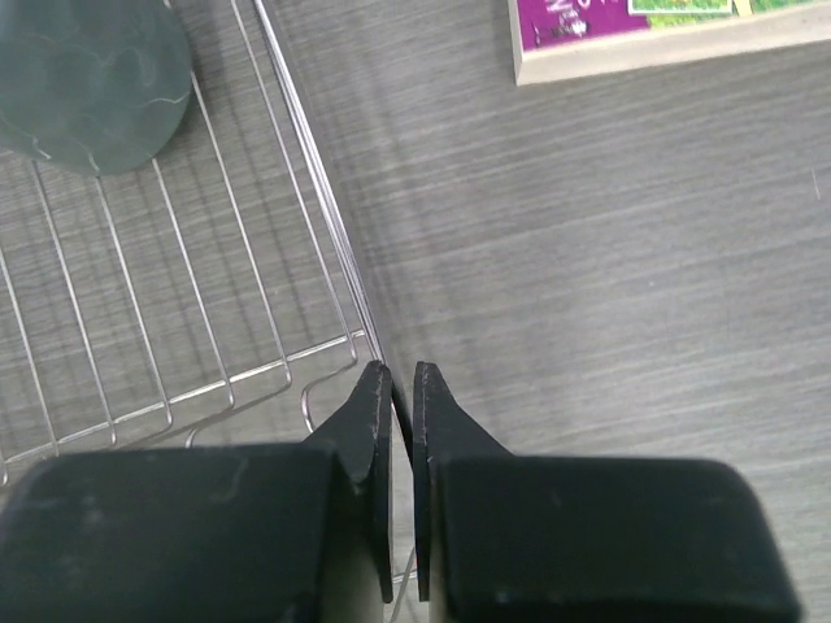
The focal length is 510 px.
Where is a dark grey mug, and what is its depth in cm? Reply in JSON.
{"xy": [94, 70], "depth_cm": 19.0}
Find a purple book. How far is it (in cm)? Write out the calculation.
Position in the image: (549, 22)
Edges: (521, 25), (648, 25)
Span in pixels = 648 - 521 = 127 px
True span ≈ 5.0 cm
Distance = focal length * true span / span in pixels = 510 * 5.0 / 127 = 20.1 cm
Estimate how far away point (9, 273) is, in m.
0.27
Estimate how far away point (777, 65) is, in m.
0.22
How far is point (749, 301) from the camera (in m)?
0.23
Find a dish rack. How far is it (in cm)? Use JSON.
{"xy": [186, 297], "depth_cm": 26.1}
